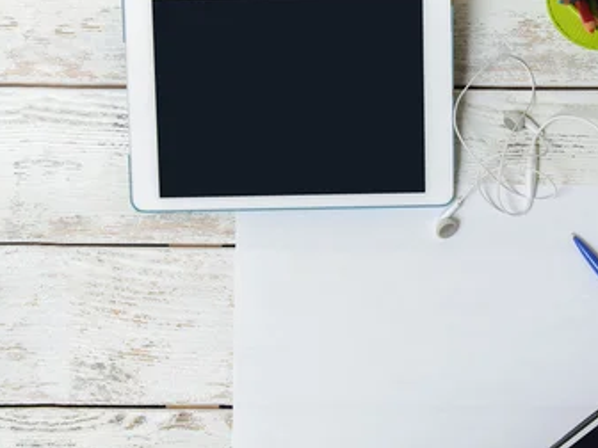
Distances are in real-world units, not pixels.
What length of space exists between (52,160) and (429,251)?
13.7 inches

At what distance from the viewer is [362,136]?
0.72 m

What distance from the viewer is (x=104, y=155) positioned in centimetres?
75

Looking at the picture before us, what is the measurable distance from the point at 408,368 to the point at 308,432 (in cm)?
11

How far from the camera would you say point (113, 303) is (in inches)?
29.7

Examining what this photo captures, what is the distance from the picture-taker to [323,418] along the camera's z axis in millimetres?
753

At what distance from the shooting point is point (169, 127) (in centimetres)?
71

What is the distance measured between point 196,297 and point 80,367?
12 centimetres

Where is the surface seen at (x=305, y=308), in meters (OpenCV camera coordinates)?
(0.01, 0.08, 0.75)

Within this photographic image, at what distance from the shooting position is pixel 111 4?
2.43 feet

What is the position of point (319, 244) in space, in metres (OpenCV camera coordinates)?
(0.02, 0.02, 0.75)

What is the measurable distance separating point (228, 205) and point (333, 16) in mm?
184

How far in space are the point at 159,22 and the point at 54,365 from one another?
0.32 m

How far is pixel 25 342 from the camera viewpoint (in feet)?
2.48

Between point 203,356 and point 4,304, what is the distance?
7.4 inches

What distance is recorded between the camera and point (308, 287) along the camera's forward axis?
0.75m

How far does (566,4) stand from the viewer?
2.13 feet

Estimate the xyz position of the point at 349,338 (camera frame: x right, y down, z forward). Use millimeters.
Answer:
(45, 103, 749)
